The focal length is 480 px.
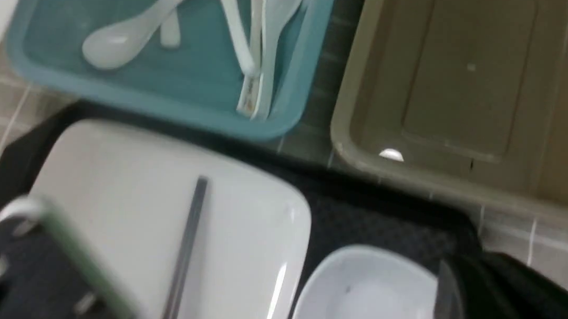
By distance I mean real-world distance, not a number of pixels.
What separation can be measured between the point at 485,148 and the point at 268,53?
220 mm

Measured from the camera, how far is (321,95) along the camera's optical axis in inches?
17.81

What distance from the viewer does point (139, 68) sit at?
45.5 cm

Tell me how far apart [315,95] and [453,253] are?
19.1cm

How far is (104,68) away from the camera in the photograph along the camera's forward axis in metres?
0.45

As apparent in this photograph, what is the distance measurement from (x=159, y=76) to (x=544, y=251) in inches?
15.25

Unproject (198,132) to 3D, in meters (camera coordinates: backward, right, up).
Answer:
(-0.435, -0.077, 0.024)

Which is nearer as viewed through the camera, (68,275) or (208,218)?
(68,275)

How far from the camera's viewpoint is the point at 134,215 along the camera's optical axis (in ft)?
1.40

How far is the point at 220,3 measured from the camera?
1.514 ft

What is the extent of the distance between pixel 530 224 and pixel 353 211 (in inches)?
6.38

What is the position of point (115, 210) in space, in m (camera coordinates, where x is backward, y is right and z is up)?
(-0.428, -0.148, -0.045)

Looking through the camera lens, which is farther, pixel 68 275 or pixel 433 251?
pixel 433 251

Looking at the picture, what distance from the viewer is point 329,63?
45.8 centimetres

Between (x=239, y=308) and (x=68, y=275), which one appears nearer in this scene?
(x=68, y=275)

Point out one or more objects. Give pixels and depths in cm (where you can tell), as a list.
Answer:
- dish [365,298]: 41.3 cm
- teal tub [280,98]

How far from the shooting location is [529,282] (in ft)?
0.30

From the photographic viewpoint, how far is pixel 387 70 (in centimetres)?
45.7
